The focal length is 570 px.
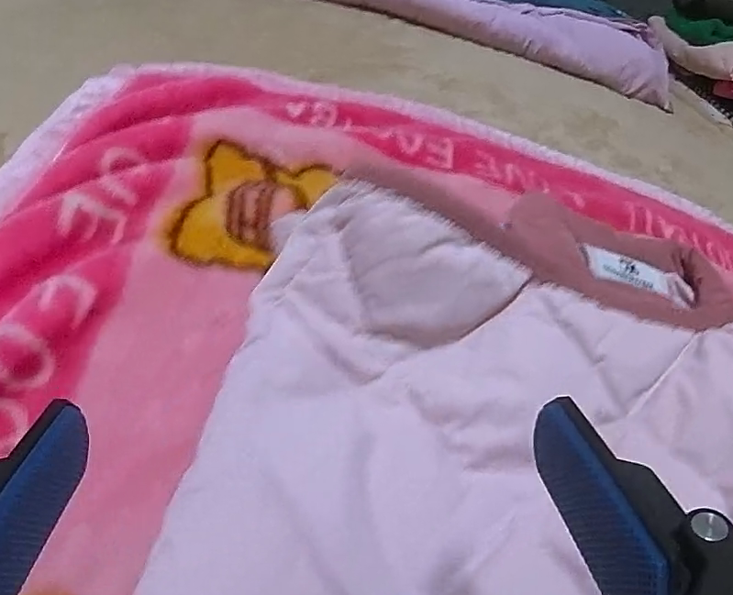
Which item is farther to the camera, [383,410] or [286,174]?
[286,174]

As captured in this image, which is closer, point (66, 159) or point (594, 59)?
point (66, 159)

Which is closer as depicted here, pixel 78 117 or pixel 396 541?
pixel 396 541

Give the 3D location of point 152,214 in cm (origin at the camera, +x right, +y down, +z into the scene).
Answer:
(-14.5, -5.6, 36.0)

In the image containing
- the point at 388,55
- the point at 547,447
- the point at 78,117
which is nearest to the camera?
the point at 547,447

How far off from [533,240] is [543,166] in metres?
0.241

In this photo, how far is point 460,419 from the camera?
0.633ft

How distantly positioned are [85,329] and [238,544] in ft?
0.649

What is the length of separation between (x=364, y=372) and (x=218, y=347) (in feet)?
0.434

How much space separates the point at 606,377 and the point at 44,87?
57.9cm

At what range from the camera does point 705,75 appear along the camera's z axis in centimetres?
139.8

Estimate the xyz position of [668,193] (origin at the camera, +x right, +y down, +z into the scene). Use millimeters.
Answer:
(405, -128, 665)

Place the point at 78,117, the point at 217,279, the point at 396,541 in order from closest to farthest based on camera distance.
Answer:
the point at 396,541, the point at 217,279, the point at 78,117

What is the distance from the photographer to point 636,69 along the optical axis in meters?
1.067

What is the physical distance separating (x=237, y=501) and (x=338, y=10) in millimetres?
1008

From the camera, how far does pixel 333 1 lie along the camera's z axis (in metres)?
0.978

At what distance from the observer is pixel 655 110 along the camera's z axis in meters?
1.078

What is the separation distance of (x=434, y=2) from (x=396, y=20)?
0.084 m

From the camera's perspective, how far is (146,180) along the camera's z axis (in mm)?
378

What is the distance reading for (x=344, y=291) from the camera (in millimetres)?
213

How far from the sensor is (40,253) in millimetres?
302

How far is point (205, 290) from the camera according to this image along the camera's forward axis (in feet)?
1.086

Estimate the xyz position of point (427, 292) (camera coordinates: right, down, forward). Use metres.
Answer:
(0.023, -0.002, 0.214)
